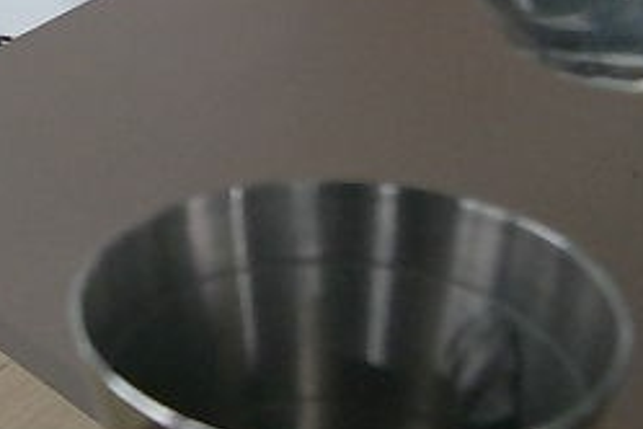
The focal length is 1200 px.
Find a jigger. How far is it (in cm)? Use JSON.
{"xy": [355, 381], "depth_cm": 12.4}
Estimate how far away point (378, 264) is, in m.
0.12
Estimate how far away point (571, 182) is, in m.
0.48
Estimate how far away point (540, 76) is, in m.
0.55
